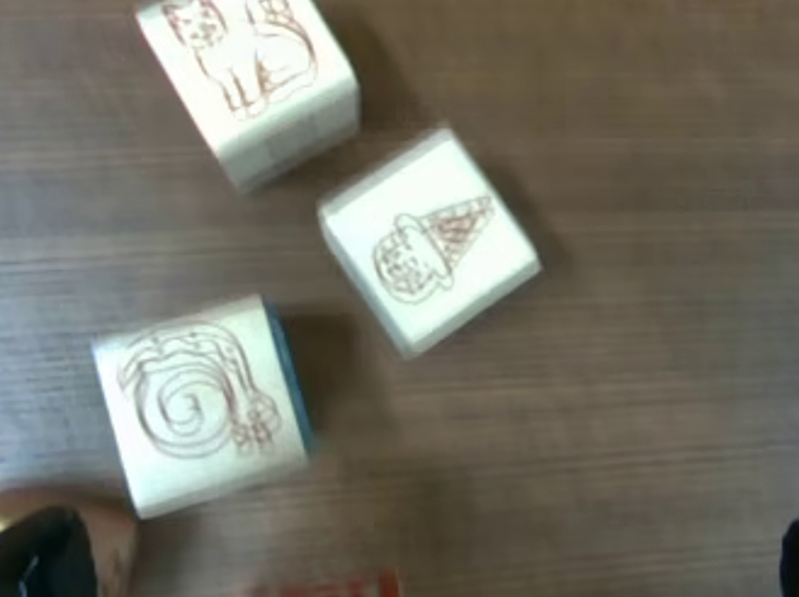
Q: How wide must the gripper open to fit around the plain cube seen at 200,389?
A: 3.1 cm
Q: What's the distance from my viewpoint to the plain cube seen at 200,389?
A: 13.6 cm
